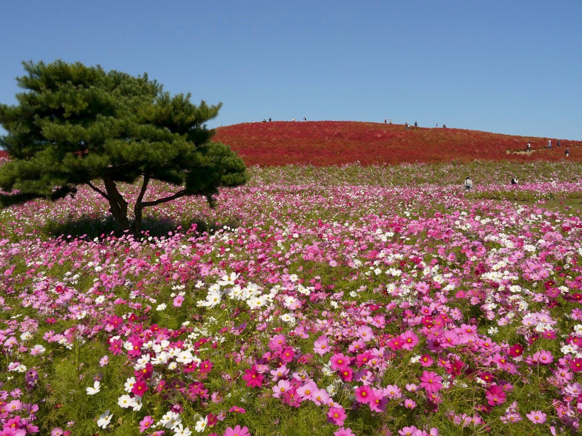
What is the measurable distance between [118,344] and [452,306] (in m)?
3.44

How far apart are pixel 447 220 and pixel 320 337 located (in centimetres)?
620

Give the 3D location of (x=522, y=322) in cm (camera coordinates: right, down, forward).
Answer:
(184, 83, 274)

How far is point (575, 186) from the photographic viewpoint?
18.5 meters

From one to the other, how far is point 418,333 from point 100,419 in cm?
265

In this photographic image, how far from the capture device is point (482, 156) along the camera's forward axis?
31652mm

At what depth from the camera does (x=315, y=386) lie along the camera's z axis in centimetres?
196

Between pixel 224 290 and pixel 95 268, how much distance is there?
2.76m

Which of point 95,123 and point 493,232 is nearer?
point 493,232

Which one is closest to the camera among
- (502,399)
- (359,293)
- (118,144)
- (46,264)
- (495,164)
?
(502,399)

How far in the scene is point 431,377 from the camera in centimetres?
201

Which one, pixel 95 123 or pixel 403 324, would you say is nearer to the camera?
pixel 403 324

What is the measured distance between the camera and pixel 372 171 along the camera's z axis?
2547 centimetres

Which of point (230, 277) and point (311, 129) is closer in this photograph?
point (230, 277)

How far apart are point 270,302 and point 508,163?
3070 cm

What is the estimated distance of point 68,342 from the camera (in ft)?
8.87

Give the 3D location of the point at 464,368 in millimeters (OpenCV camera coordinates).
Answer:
(1226, 1069, 2419)

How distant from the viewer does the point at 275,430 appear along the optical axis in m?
2.16

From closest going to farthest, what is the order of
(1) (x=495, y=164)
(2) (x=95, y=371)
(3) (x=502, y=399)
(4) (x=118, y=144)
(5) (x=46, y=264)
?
(3) (x=502, y=399)
(2) (x=95, y=371)
(5) (x=46, y=264)
(4) (x=118, y=144)
(1) (x=495, y=164)

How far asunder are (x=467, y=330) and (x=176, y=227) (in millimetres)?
8414

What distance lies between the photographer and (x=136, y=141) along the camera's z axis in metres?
8.00

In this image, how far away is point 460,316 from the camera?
116 inches

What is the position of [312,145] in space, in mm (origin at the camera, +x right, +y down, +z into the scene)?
(2192, -7461, 34859)
